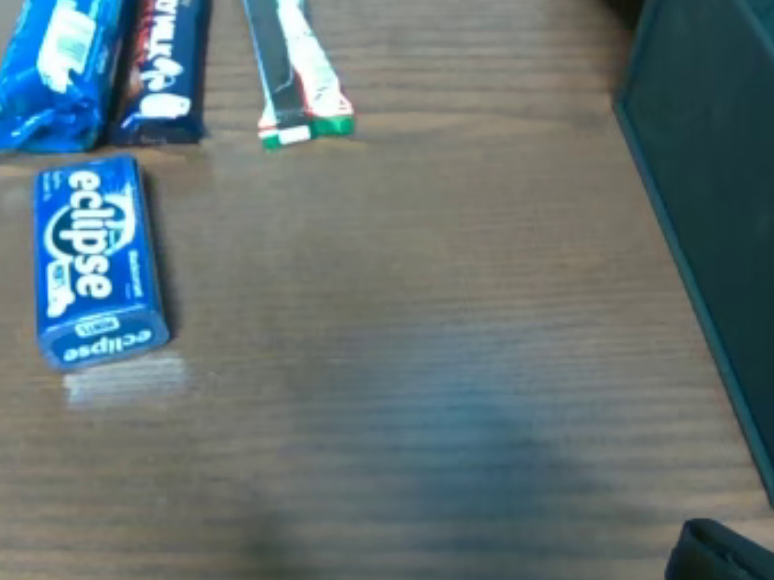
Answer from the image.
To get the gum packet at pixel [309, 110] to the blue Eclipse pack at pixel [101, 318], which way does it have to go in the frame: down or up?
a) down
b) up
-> a
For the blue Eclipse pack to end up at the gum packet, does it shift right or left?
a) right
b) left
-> a
